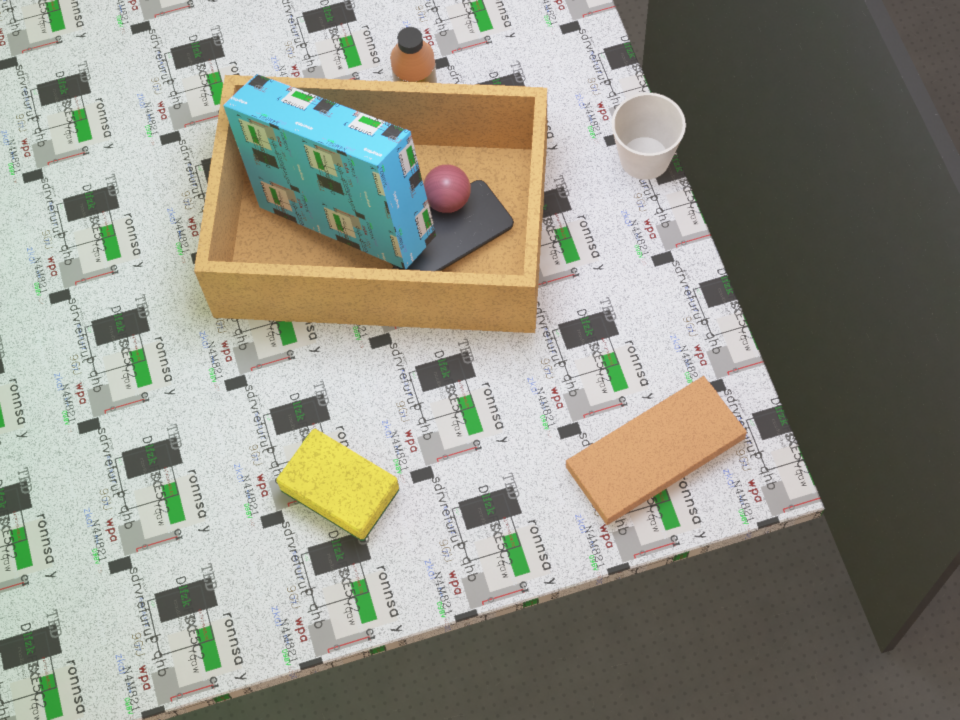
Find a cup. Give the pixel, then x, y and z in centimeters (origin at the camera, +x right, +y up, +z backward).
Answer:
[647, 134], at (20.5, 27.6, -201.8)

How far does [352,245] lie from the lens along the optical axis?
192.0 centimetres

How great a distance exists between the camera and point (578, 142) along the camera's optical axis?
2.028 m

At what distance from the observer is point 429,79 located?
78.37 inches

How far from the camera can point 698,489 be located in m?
1.839

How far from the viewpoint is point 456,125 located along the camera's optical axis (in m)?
1.984

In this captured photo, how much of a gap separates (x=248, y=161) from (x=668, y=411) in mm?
567

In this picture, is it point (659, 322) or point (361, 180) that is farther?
point (659, 322)

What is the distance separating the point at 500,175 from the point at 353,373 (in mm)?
311

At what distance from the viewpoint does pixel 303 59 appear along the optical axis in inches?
82.35

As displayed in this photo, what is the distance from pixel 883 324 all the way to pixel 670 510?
545mm

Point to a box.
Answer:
[655,450]

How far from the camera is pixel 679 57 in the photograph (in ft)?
9.288

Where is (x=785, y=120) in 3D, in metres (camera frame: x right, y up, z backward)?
(0.438, 0.343, -2.366)

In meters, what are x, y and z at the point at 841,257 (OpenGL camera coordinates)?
(0.503, 0.143, -2.298)

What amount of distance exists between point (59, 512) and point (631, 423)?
2.131 ft

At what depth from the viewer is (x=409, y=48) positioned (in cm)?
193.7

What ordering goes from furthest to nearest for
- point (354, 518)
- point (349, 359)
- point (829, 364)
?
1. point (829, 364)
2. point (349, 359)
3. point (354, 518)
